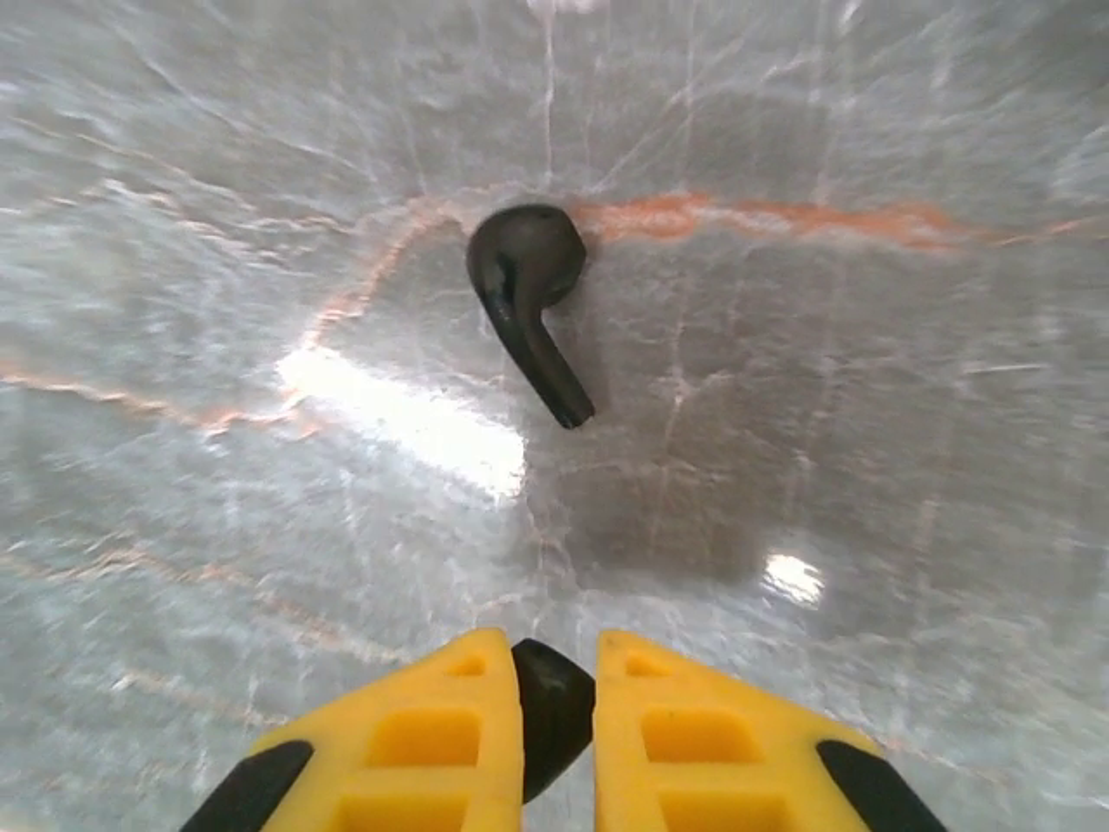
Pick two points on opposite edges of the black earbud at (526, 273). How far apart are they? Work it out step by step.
Actual size: about 2.5 cm
Endpoints: (522, 207), (534, 387)
Size in the image = sqrt((534 - 522)^2 + (387 - 207)^2) = 180 px
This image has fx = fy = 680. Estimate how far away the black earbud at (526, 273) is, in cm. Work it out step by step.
Depth = focal length * actual size / size in the image = 680 * 2.5 / 180 = 9.4 cm
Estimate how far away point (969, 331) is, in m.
0.092
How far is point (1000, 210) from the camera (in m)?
0.088
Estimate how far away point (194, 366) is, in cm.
11.6
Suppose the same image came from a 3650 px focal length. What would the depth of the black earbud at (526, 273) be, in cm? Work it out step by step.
Depth = focal length * actual size / size in the image = 3650 * 2.5 / 180 = 50.7 cm
